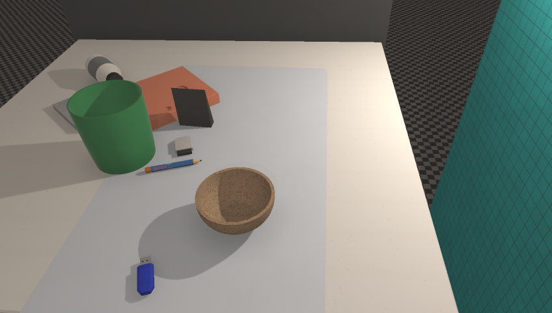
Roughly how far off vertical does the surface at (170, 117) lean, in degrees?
1°
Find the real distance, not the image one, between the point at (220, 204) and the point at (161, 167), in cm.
12.7 cm
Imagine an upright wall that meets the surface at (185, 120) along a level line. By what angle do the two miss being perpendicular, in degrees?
90°
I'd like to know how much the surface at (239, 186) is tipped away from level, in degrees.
57°
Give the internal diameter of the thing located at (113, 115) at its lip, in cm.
10.0 cm
